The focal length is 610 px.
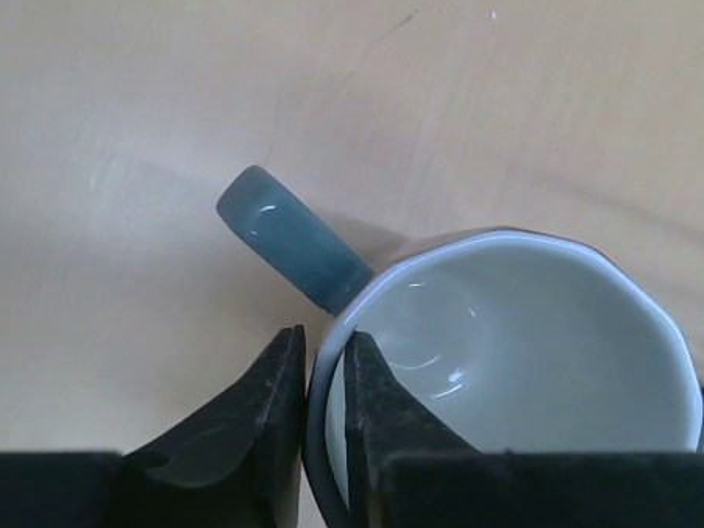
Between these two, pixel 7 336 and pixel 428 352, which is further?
pixel 7 336

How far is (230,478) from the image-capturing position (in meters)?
0.06

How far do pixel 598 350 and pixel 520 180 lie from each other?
11.3 cm

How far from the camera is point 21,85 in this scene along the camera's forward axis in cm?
20.8

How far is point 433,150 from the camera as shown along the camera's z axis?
0.761 feet

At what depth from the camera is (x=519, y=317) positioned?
6.04 inches

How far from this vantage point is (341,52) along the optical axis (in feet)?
0.74

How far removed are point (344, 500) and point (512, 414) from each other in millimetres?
58

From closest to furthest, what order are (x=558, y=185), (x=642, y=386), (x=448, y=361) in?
(x=642, y=386) → (x=448, y=361) → (x=558, y=185)

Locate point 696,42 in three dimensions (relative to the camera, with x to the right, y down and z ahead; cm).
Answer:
(14.1, -9.0, 25.0)

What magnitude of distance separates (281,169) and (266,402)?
13.8 centimetres

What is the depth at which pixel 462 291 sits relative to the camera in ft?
0.54

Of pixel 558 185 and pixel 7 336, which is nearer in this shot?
pixel 7 336

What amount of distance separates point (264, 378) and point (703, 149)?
0.23 meters

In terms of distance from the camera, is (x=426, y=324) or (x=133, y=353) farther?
(x=133, y=353)

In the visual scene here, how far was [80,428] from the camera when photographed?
0.21 meters

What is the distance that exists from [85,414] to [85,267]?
0.170ft

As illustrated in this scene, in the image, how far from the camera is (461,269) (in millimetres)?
160

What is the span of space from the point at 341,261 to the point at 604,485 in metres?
0.13

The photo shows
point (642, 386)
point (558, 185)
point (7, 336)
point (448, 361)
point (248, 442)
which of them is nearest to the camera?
point (248, 442)

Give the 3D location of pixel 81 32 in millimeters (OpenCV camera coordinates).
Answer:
(-93, -80, 210)

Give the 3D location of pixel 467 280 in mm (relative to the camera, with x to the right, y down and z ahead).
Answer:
(31, 4, 162)

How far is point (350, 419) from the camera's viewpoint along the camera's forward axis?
0.303 ft
